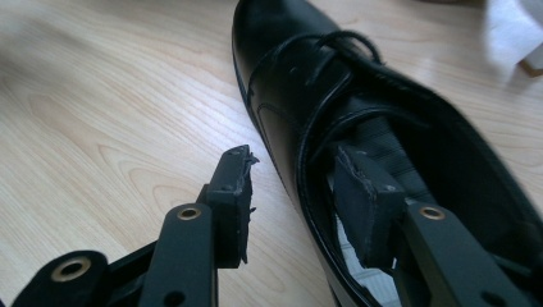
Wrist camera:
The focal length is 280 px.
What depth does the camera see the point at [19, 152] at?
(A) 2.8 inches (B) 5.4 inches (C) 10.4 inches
C
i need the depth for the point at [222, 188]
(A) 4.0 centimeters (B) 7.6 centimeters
B
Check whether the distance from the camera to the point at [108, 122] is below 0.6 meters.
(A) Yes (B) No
A
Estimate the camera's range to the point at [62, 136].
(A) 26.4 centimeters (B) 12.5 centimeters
A
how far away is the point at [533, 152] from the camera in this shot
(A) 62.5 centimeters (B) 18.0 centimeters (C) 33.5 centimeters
B
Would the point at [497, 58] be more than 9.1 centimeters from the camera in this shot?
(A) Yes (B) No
A
